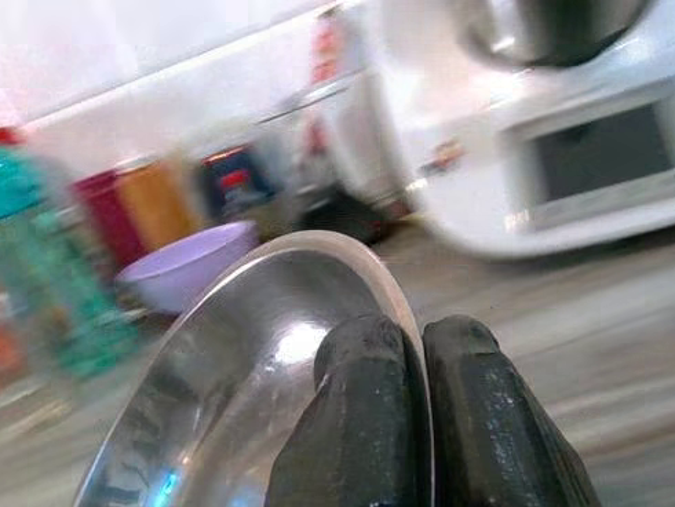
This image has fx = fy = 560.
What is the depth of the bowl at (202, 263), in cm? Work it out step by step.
Actual size ~ 12.1 cm
Edges: (139, 296), (256, 237)
Size in pixels = sqrt((256 - 139)**2 + (296 - 237)**2) = 131 px
Distance from the camera = focal length * actual size / size in pixels = 560 * 12.1 / 131 = 51.7 cm
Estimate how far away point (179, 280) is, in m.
0.506
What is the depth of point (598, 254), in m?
0.358
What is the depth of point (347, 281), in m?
0.138
